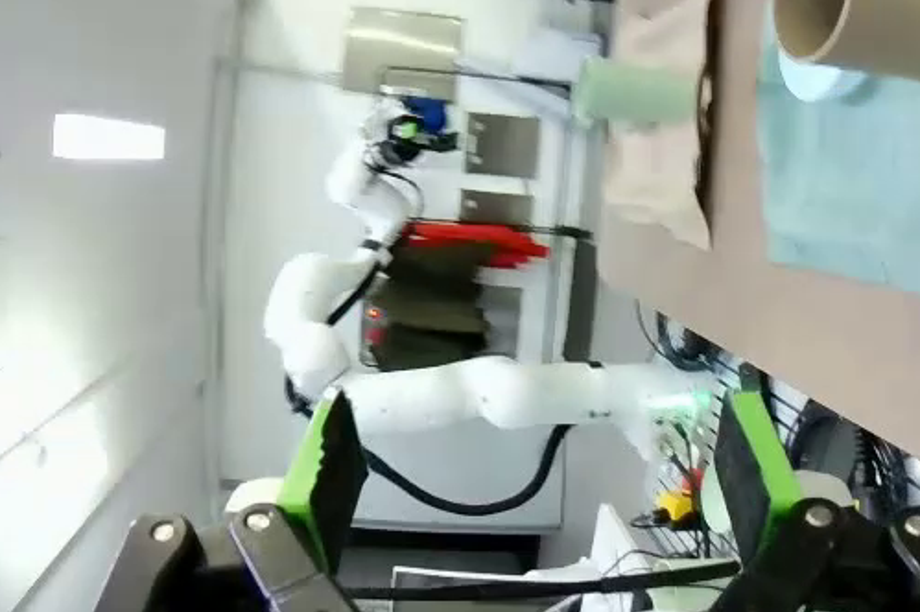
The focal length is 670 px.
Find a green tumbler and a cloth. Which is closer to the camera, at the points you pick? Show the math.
Green tumbler: pixel (624, 93), depth ≈ 88.1 cm
Cloth: pixel (911, 185), depth ≈ 46.6 cm
Depths: 46.6 < 88.1
Closer to the camera: cloth
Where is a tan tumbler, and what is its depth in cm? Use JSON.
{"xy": [854, 8], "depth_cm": 33.1}
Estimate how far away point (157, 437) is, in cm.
307.5
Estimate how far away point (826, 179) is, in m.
0.585
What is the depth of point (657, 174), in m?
1.012
